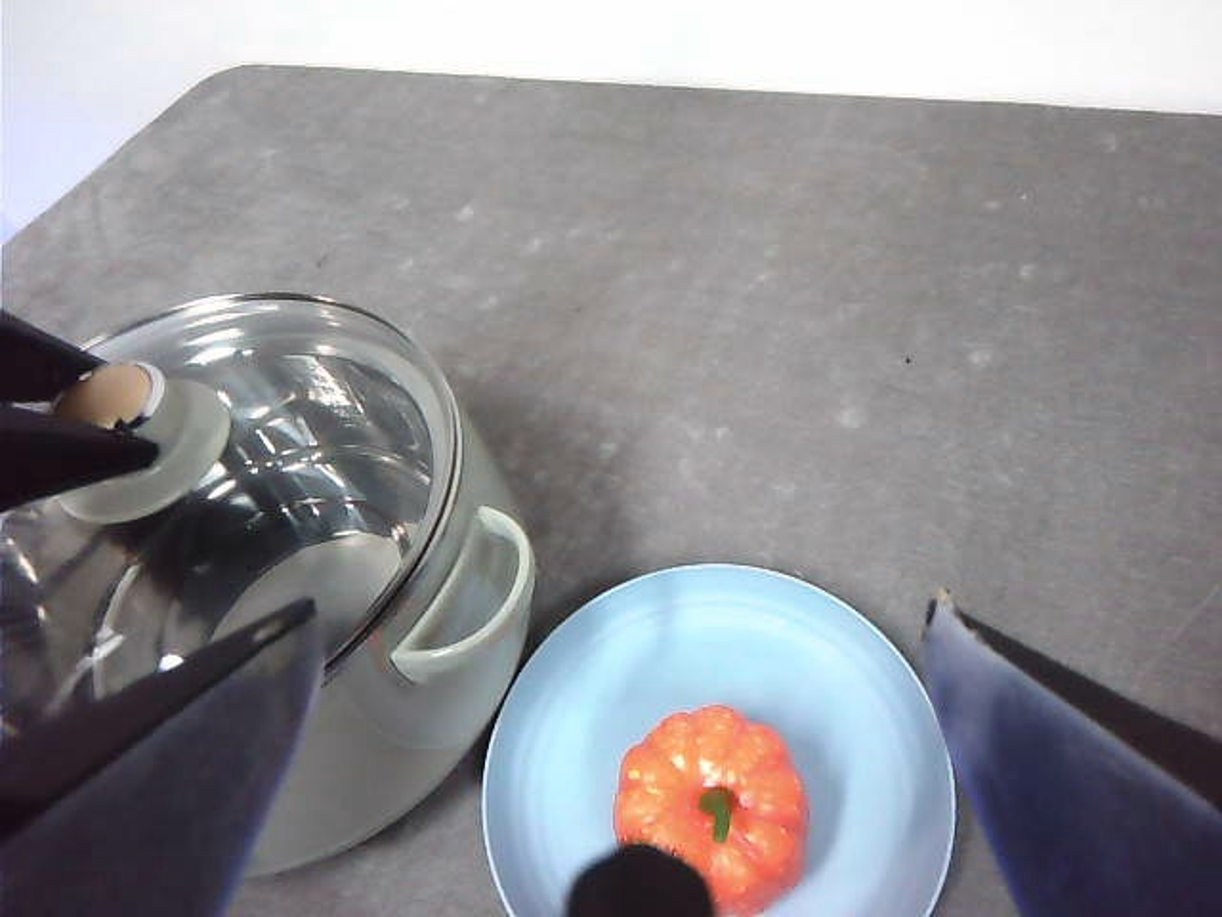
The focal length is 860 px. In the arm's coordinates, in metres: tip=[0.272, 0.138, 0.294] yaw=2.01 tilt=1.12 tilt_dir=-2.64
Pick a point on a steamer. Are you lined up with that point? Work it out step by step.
Steamer: pixel (413, 709)
Spot straight below the gripper: below the picture
Offset right in the picture ≈ -0.106 m
Offset up in the picture ≈ 0.084 m
Picture right, in the arm's axes = (cos(yaw), sin(yaw)) = (cos(2.01), sin(2.01)) = (-0.425, 0.905)
Picture up, in the arm's axes = (-sin(yaw), cos(yaw)) = (-0.905, -0.425)
Move = offset right × picture right + offset up × picture up = -0.106 × (-0.425, 0.905) + 0.084 × (-0.905, -0.425) = (-0.031, -0.132) m
Goal = tip + move = (0.272, 0.138) + (-0.031, -0.132) = (0.241, 0.006) m
Length of the move = √((-0.031)² + (-0.132)²) = 0.136 m
Lined up (within 0.02 m)? 0.136 ≥ 0.02, so no
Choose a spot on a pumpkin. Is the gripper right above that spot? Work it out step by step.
Pumpkin: pixel (711, 782)
Spot straight below the gripper: below the picture
Offset right in the picture ≈ 0.007 m
Offset up in the picture ≈ 0.061 m
Picture right, in the arm's axes = (cos(yaw), sin(yaw)) = (cos(2.01), sin(2.01)) = (-0.425, 0.905)
Picture up, in the arm's axes = (-sin(yaw), cos(yaw)) = (-0.905, -0.425)
Move = offset right × picture right + offset up × picture up = 0.007 × (-0.425, 0.905) + 0.061 × (-0.905, -0.425) = (-0.058, -0.020) m
Goal = tip + move = (0.272, 0.138) + (-0.058, -0.020) = (0.214, 0.118) m
Length of the move = √((-0.058)² + (-0.020)²) = 0.061 m
Lined up (within 0.02 m)? 0.061 ≥ 0.02, so no
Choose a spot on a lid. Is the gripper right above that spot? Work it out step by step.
Lid: pixel (304, 449)
Spot straight below the gripper: below the picture
Offset right in the picture ≈ -0.196 m
Offset up in the picture ≈ 0.240 m
Picture right, in the arm's axes = (cos(yaw), sin(yaw)) = (cos(2.01), sin(2.01)) = (-0.425, 0.905)
Picture up, in the arm's axes = (-sin(yaw), cos(yaw)) = (-0.905, -0.425)
Move = offset right × picture right + offset up × picture up = -0.196 × (-0.425, 0.905) + 0.240 × (-0.905, -0.425) = (-0.134, -0.279) m
Goal = tip + move = (0.272, 0.138) + (-0.134, -0.279) = (0.138, -0.141) m
Length of the move = √((-0.134)² + (-0.279)²) = 0.310 m
Lined up (within 0.02 m)? 0.310 ≥ 0.02, so no
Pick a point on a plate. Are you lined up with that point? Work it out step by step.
Plate: pixel (820, 690)
Spot straight below the gripper: below the picture
Offset right in the picture ≈ 0.059 m
Offset up in the picture ≈ 0.120 m
Picture right, in the arm's axes = (cos(yaw), sin(yaw)) = (cos(2.01), sin(2.01)) = (-0.425, 0.905)
Picture up, in the arm's axes = (-sin(yaw), cos(yaw)) = (-0.905, -0.425)
Move = offset right × picture right + offset up × picture up = 0.059 × (-0.425, 0.905) + 0.120 × (-0.905, -0.425) = (-0.134, 0.002) m
Goal = tip + move = (0.272, 0.138) + (-0.134, 0.002) = (0.138, 0.140) m
Length of the move = √((-0.134)² + 0.002²) = 0.134 m
Lined up (within 0.02 m)? 0.134 ≥ 0.02, so no
